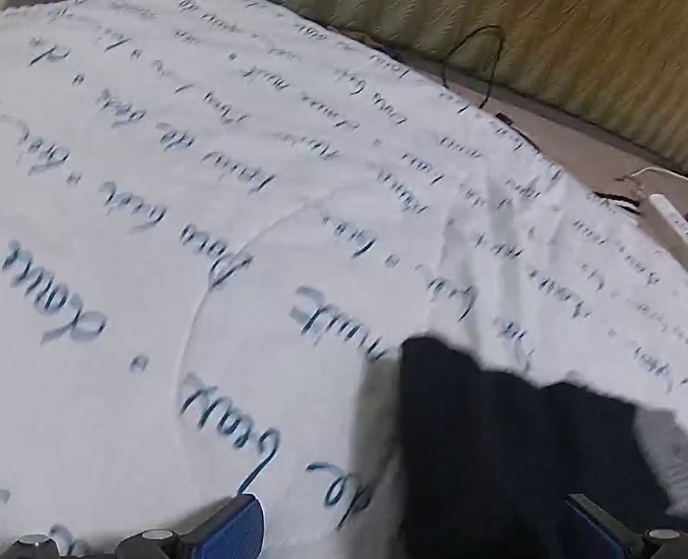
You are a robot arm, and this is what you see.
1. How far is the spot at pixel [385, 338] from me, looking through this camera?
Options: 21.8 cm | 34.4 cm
21.8 cm
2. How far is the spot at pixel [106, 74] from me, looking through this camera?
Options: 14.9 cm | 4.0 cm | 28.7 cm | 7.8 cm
28.7 cm
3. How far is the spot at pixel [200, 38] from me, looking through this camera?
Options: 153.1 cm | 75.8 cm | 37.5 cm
37.5 cm
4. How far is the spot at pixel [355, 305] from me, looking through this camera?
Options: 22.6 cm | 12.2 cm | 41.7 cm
22.6 cm
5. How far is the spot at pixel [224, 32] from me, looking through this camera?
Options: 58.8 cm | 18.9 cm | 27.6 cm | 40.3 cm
40.3 cm
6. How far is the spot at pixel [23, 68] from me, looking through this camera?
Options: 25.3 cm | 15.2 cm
25.3 cm
